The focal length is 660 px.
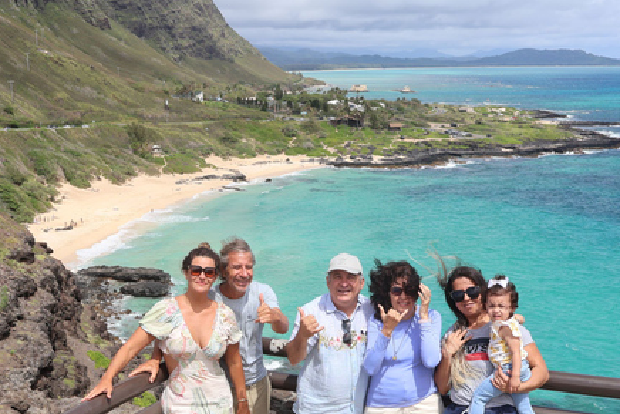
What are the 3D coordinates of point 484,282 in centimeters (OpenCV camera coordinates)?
(117, 52, 456)

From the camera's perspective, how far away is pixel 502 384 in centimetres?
421

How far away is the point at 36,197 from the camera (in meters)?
44.0

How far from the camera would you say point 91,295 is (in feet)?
95.5

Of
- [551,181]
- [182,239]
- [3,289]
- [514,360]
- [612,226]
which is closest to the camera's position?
[514,360]

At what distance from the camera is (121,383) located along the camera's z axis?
13.7 feet

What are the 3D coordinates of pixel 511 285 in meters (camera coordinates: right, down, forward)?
(1.29, 0.51, 4.33)

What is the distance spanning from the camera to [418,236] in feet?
159

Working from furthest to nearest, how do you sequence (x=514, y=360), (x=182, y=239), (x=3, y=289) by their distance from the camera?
(x=182, y=239), (x=3, y=289), (x=514, y=360)

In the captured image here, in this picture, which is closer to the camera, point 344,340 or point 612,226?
point 344,340

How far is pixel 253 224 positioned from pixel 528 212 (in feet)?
78.3

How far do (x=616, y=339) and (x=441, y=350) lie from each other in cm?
2986

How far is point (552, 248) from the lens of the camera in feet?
155

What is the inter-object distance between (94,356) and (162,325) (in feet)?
57.5

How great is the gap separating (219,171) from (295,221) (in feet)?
67.4

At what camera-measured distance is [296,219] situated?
171ft

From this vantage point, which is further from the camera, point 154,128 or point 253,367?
point 154,128

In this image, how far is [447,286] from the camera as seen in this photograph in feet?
14.8

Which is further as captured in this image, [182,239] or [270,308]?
[182,239]

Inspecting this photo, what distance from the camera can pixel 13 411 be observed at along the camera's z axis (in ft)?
39.0

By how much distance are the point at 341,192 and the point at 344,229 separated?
48.6 feet

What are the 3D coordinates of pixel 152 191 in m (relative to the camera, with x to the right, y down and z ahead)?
(-13.75, -1.34, 57.05)

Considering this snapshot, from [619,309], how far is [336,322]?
114ft
